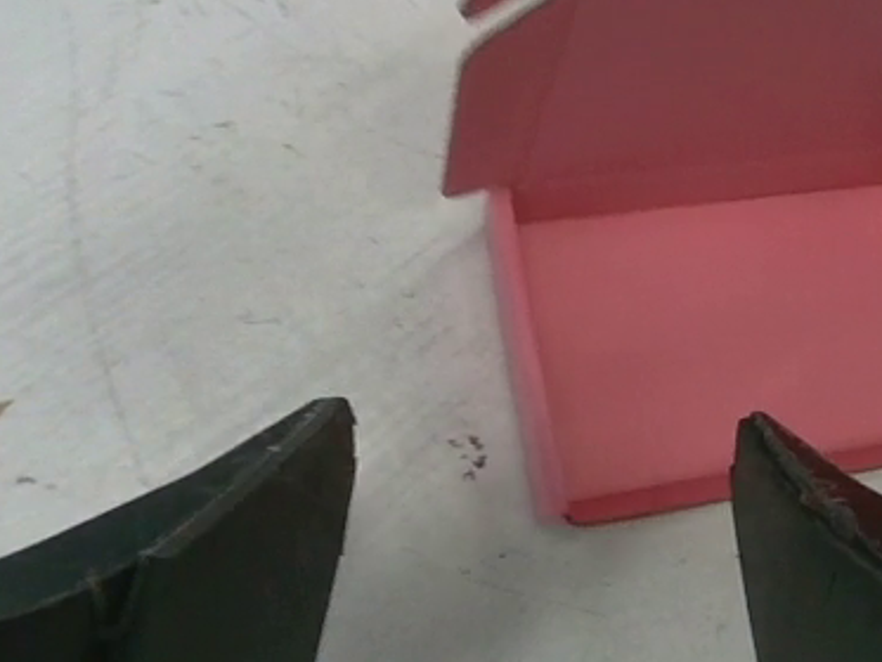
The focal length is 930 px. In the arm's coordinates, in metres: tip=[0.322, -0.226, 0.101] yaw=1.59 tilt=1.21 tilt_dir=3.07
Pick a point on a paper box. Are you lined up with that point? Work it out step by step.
Paper box: pixel (708, 135)
Spot straight below the gripper: (468, 496)
Error right in the image ~ 0.047 m
Error up in the image ~ 0.080 m
Image right, in the arm's axes = (cos(yaw), sin(yaw)) = (cos(1.59), sin(1.59)) = (-0.019, 1.000)
Image up, in the arm's axes = (-sin(yaw), cos(yaw)) = (-1.000, -0.019)
Move = error right * image right + error up * image up = 0.047 * (-0.019, 1.000) + 0.080 * (-1.000, -0.019) = (-0.081, 0.045) m
Target = tip + move = (0.322, -0.226) + (-0.081, 0.045) = (0.241, -0.181) m
Distance to move = sqrt((-0.081)**2 + 0.045**2) = 0.093 m
Lined up (within 0.02 m)? 0.093 >= 0.02, so no
